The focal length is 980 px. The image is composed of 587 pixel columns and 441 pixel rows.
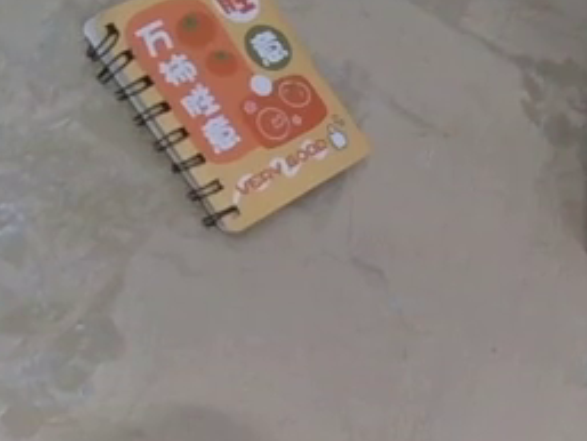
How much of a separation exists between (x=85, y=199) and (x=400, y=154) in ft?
0.48

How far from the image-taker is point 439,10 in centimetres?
48.9

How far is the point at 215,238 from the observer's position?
0.41 metres

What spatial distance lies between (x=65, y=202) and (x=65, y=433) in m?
0.09

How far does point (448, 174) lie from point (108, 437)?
199 millimetres

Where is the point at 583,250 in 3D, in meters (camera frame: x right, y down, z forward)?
(0.142, 0.015, 0.477)

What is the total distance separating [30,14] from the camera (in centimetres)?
41.4

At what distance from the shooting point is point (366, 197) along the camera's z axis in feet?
1.45

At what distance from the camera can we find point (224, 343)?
0.40 meters

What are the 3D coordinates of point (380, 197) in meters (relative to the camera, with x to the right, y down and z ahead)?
(0.039, -0.009, 0.444)

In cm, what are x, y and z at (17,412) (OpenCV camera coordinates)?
(-10.2, 7.1, 36.2)

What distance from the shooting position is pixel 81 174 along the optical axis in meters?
0.40

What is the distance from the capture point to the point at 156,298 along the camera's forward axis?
394mm

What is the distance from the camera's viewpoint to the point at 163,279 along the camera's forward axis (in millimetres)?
398

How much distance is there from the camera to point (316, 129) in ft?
1.41

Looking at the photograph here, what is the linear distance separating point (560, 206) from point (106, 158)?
21.9 cm
